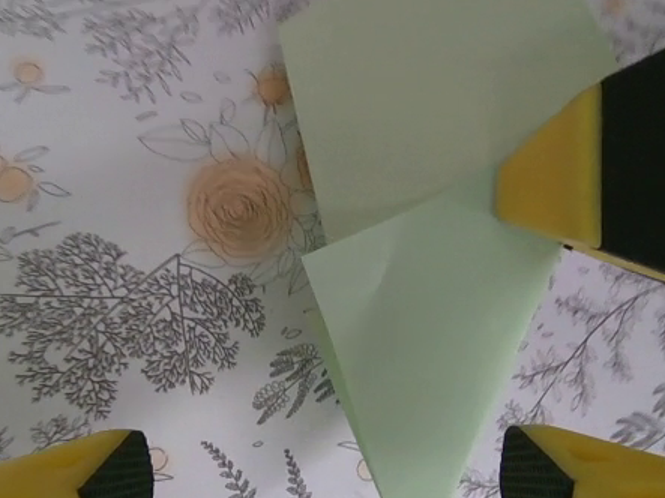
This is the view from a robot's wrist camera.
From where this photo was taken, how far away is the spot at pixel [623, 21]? 32.1 centimeters
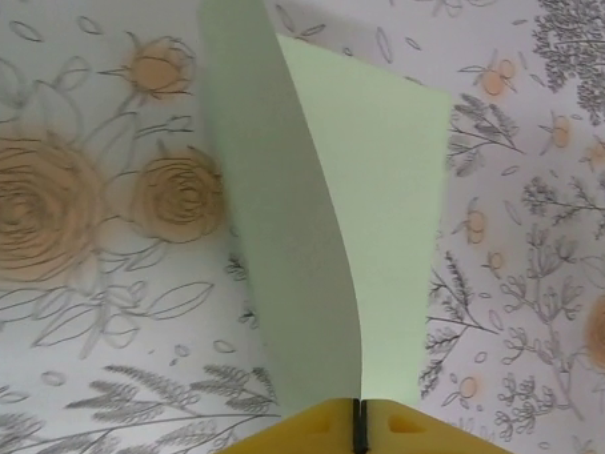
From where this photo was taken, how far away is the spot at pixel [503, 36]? 21.9 centimeters
